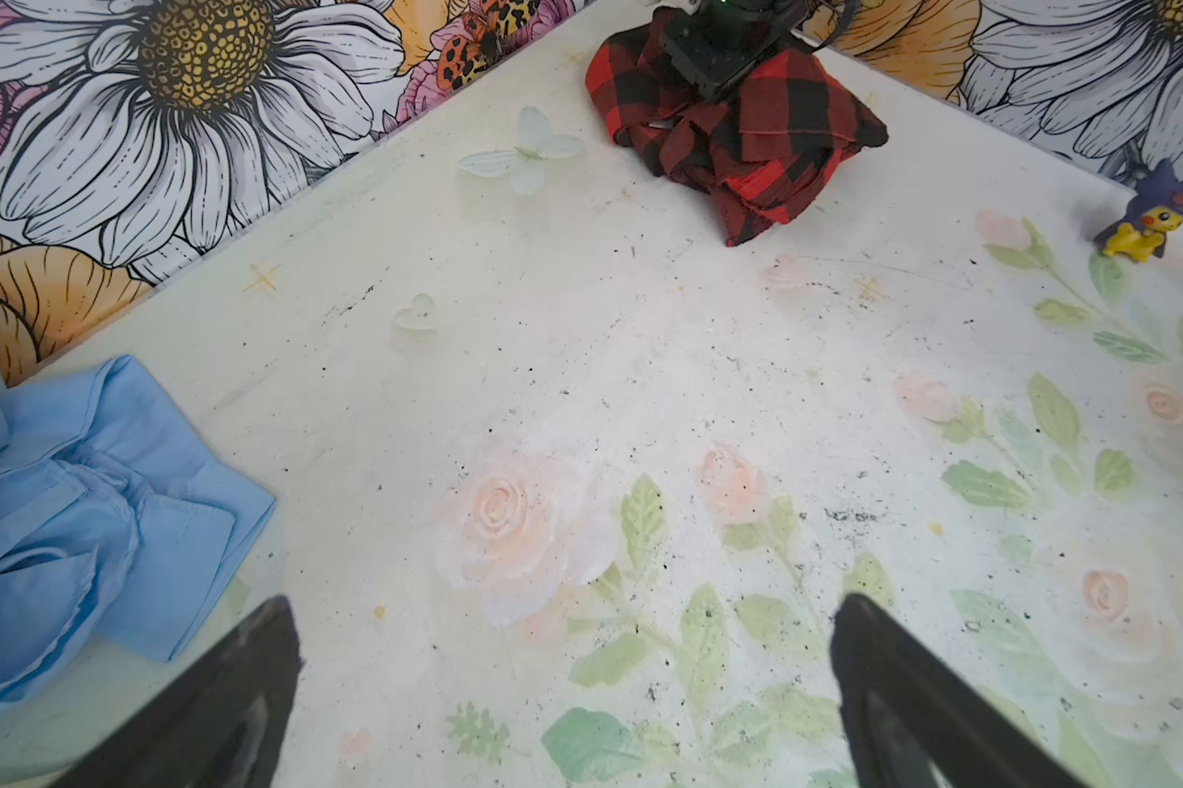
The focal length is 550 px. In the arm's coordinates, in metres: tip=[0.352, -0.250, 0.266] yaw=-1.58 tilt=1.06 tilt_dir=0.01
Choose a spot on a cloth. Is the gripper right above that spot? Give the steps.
Cloth: pixel (757, 150)
Where the gripper would land: (578, 693)
Error right in the picture ~ 0.149 m
Error up in the picture ~ 0.332 m
Picture right, in the arm's axes = (cos(yaw), sin(yaw)) = (cos(-1.58), sin(-1.58)) = (-0.009, -1.000)
Picture up, in the arm's axes = (-sin(yaw), cos(yaw)) = (1.000, -0.009)
Move = error right * picture right + error up * picture up = 0.149 * (-0.009, -1.000) + 0.332 * (1.000, -0.009) = (0.331, -0.152) m
New position = tip + move = (0.352, -0.250) + (0.331, -0.152) = (0.683, -0.402) m
Distance to move = sqrt(0.331**2 + (-0.152)**2) = 0.364 m
Lined up (within 0.02 m)? 0.364 >= 0.02, so no
